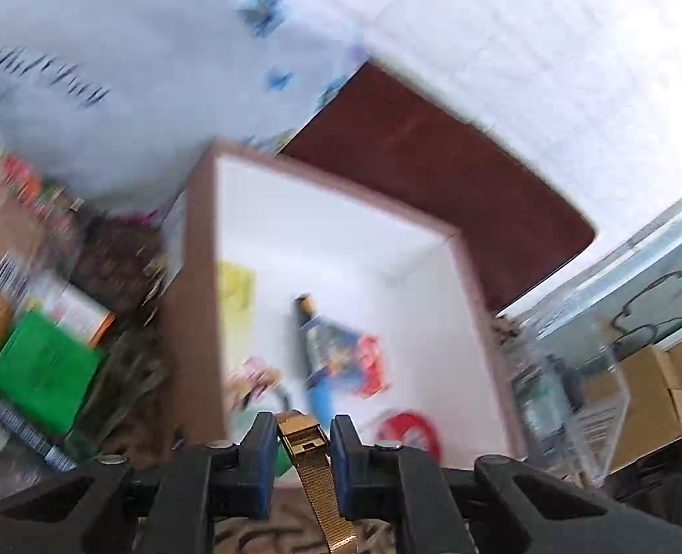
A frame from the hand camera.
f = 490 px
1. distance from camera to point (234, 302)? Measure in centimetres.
about 42 cm
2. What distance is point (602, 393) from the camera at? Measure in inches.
about 29 in
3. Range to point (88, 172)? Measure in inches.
about 14 in
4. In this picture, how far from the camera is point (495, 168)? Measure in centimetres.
about 48 cm
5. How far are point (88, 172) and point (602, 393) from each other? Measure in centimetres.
about 80 cm
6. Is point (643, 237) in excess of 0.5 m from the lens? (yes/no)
yes
